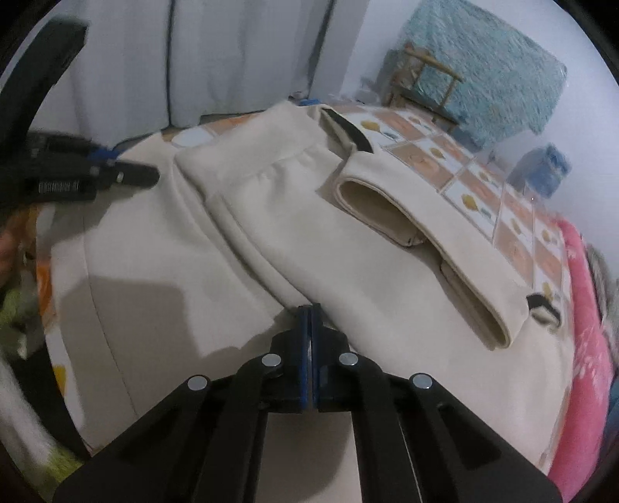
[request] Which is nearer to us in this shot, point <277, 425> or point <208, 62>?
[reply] Point <277, 425>
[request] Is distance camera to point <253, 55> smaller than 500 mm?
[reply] No
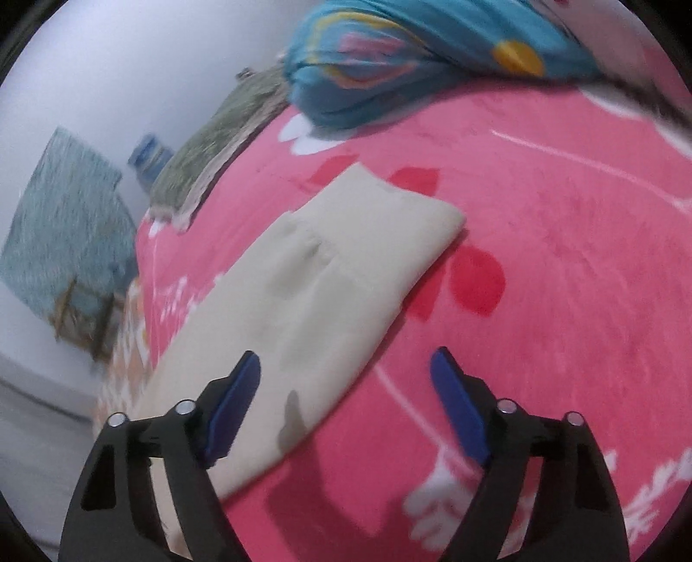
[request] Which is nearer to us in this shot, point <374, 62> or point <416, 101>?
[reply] Point <374, 62>
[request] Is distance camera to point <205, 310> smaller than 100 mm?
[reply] No
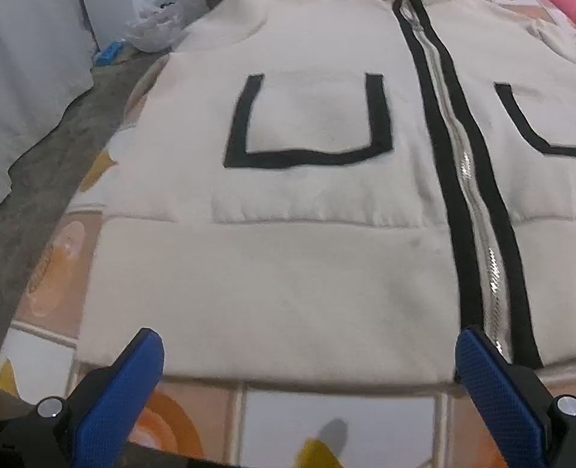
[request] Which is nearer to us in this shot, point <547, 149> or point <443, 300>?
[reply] Point <443, 300>
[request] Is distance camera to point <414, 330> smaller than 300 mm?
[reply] Yes
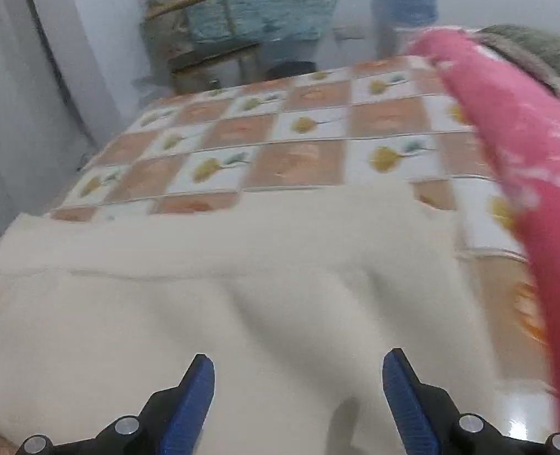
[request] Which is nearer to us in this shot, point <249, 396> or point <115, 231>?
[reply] Point <249, 396>
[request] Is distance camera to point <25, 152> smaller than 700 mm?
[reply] No
